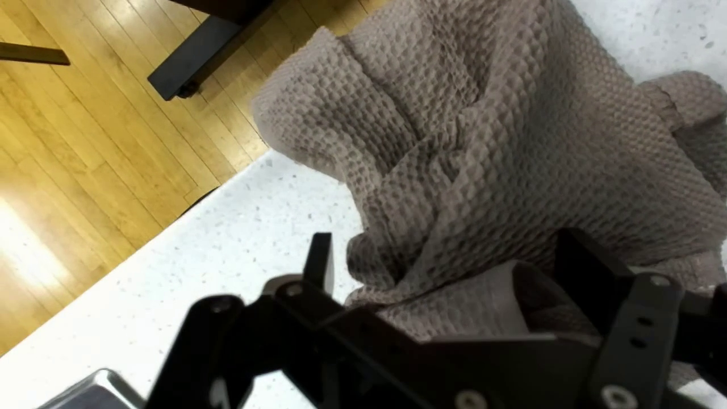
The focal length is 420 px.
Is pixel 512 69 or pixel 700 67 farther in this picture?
pixel 700 67

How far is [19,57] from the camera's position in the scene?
0.419m

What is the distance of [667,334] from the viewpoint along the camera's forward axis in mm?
90

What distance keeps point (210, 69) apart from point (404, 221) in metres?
1.009

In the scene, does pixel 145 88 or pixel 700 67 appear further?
pixel 145 88

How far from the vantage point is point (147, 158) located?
1132mm

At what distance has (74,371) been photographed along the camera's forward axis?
26.4 cm

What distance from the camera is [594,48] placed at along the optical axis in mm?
179

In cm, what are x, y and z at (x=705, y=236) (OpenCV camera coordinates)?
(13.7, 1.3, 16.9)

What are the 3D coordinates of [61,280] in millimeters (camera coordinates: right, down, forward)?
(-931, 233, 1275)

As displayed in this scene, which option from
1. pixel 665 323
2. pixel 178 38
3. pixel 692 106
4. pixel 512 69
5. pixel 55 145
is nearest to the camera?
pixel 665 323

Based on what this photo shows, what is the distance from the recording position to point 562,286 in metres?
0.157

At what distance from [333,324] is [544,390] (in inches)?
1.79

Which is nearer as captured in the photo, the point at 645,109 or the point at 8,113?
the point at 645,109

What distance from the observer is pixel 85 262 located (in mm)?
1247

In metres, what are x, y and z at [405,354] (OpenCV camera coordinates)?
(0.008, 0.030, 0.085)

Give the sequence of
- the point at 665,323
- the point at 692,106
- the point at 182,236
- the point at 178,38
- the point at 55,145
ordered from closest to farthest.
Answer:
the point at 665,323
the point at 692,106
the point at 182,236
the point at 178,38
the point at 55,145

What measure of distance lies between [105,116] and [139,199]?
23.6cm

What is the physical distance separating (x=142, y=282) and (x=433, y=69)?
196mm

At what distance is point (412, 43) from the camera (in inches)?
7.07

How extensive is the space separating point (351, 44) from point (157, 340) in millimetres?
203

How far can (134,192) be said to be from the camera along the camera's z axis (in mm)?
1164

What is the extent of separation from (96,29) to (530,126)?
124.6cm
